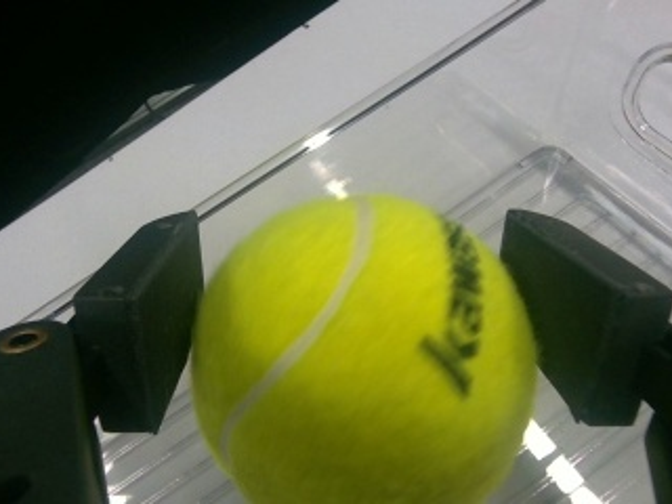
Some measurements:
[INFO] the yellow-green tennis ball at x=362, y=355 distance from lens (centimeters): 6.5
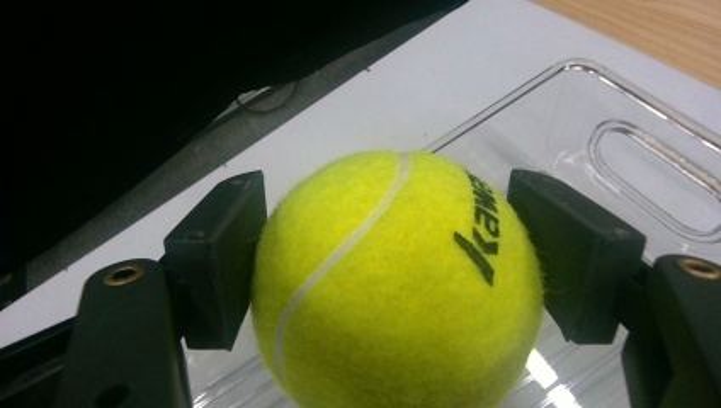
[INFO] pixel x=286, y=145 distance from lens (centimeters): 25.9
